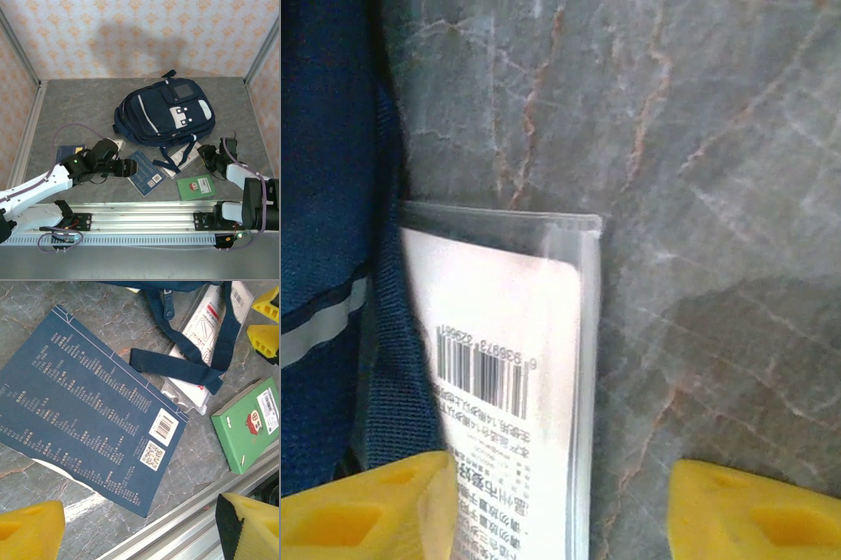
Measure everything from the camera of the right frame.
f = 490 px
Input: How much lateral travel brings the tool tip in line with the white barcoded packet near (504, 408)?
Output: left: 13 millimeters
Input: Along the approach vector, what's the offset from the TCP to the white barcoded packet near (504, 408)?
Output: 14 millimeters
